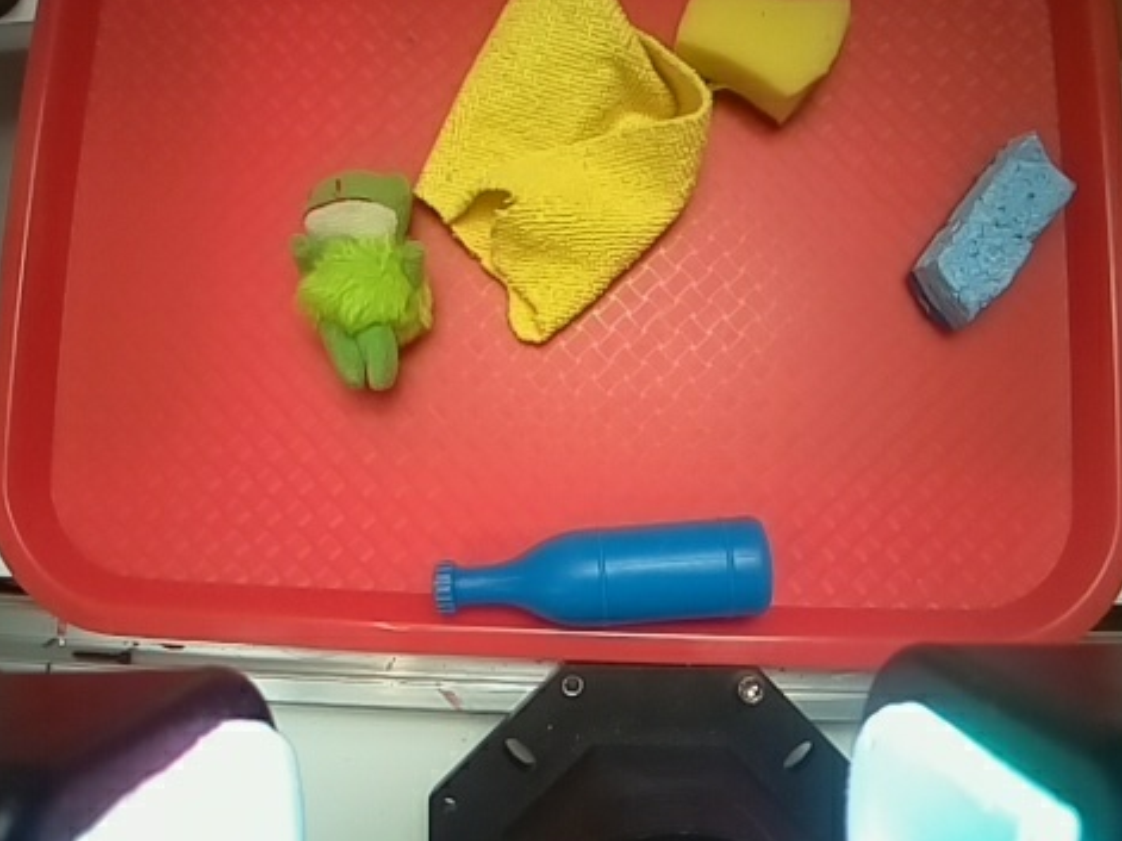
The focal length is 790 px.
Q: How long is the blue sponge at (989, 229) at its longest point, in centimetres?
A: 7.0
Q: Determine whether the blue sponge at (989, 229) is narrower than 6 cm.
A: Yes
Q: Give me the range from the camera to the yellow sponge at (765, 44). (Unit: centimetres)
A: 27.1
